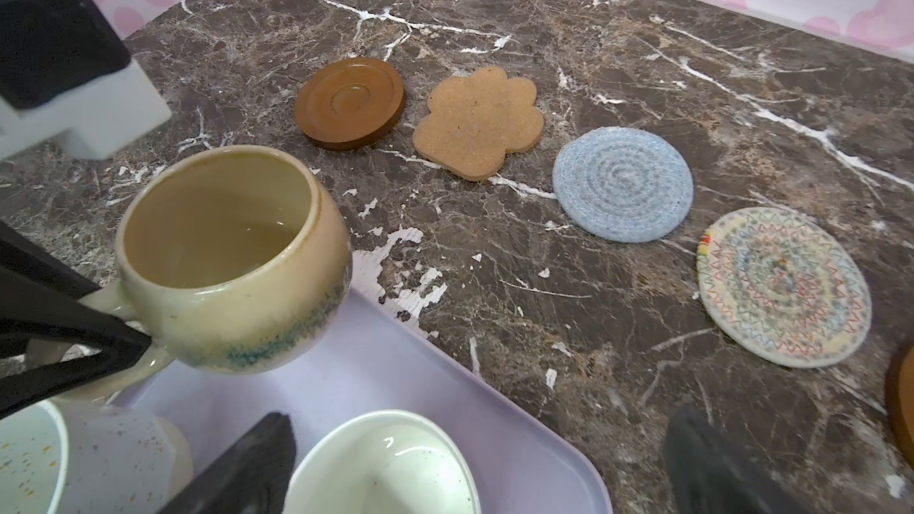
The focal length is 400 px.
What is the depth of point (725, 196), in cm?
31.6
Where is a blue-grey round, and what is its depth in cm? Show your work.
Position in the image: (623, 184)
Endpoints: (552, 185), (693, 185)
Size in pixels = 693 - 552 = 141 px
True size ≈ 11.0 cm
Distance from the camera = focal length · true size / size in pixels = 400 · 11.0 / 141 = 31.2 cm
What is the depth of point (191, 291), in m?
0.162
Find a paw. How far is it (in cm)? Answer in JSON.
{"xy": [477, 122], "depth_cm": 37.1}
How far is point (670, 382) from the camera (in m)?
0.255
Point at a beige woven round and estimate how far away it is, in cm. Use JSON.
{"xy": [784, 286], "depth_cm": 27.0}
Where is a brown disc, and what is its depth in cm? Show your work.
Position in the image: (349, 102)
Endpoints: (295, 121), (404, 85)
Size in pixels = √((404 - 295)² + (121 - 85)²) = 115 px
True size ≈ 11.0 cm
Distance from the camera = focal length · true size / size in pixels = 400 · 11.0 / 115 = 38.3 cm
